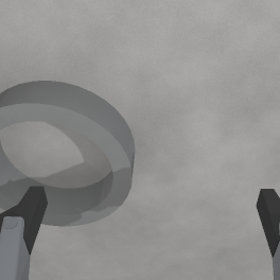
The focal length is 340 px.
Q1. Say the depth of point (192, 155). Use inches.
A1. Roughly 8.7 inches.

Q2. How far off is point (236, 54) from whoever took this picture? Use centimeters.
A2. Around 17.5 centimeters.

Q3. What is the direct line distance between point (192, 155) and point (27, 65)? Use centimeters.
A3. I get 11.4 centimeters.

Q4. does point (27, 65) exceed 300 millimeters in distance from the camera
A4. Nope

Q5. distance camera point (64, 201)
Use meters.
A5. About 0.237 meters.

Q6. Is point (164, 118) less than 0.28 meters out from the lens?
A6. Yep

